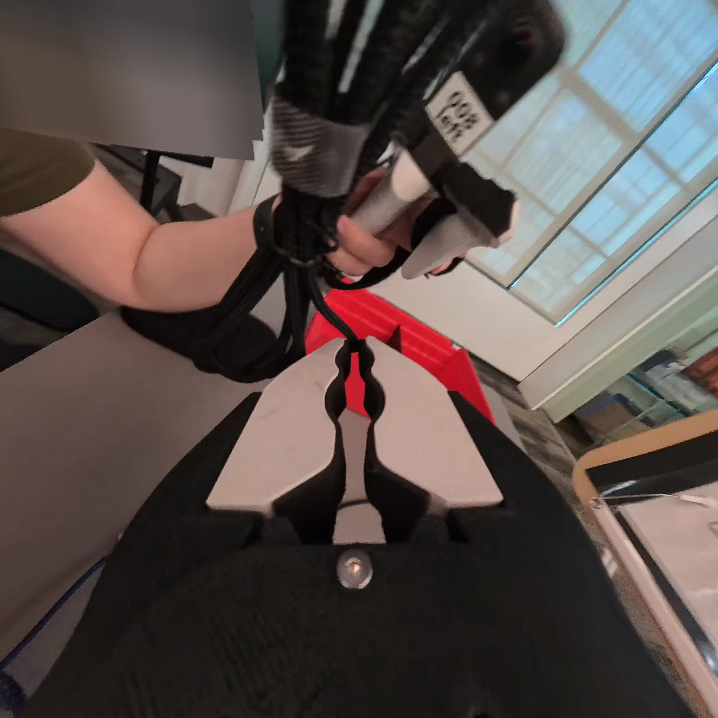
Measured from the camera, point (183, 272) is 322 mm away.
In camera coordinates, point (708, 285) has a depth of 2576 mm.
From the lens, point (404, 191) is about 185 mm away.
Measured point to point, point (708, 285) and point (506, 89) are 3782 mm apart.
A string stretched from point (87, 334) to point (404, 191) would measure 352 mm.
